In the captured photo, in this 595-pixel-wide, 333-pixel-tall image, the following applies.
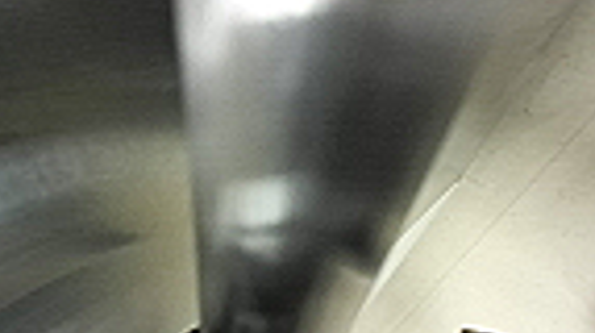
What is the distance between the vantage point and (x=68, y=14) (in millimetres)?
81

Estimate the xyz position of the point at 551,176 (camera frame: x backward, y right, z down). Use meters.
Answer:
(-0.736, 0.495, 0.021)

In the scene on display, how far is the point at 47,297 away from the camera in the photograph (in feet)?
0.413

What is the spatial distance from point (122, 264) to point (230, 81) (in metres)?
0.109

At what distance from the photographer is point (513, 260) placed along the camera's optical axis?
2.579 ft

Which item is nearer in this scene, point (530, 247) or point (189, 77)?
point (189, 77)

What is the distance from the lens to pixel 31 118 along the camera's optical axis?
0.089 meters

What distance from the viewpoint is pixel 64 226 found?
113mm

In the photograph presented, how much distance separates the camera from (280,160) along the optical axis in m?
0.065

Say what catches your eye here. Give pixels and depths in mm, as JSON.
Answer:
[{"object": "dishwasher", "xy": [60, 239], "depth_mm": 114}]

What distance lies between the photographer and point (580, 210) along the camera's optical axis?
744 millimetres

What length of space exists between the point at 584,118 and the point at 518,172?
5.70 inches

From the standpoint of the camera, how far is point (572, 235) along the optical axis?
0.757 metres

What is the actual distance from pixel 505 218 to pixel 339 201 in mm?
850

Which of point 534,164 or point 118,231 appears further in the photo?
point 534,164

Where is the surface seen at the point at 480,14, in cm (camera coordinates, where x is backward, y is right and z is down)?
(-15.6, 7.5, -6.3)

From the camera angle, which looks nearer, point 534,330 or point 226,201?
point 226,201

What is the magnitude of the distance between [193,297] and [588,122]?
2.549 feet
